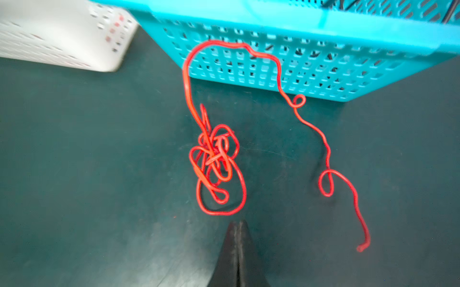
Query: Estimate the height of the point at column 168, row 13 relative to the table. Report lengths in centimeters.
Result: Its height is 10.3 centimeters.
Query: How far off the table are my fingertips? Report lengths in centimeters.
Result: I'd estimate 5.4 centimeters.
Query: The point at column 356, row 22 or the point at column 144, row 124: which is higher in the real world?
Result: It's the point at column 356, row 22.
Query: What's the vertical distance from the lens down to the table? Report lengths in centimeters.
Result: It's 16.0 centimeters up.
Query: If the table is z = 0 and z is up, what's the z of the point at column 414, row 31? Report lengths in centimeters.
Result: It's 10.4 centimeters up.
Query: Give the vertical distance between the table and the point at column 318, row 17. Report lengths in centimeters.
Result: It's 10.5 centimeters up.
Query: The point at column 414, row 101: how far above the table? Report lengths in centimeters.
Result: Its height is 0.0 centimeters.
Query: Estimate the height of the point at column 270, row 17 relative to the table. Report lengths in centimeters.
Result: It's 10.5 centimeters up.
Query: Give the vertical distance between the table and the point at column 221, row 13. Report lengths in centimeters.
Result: Its height is 10.5 centimeters.
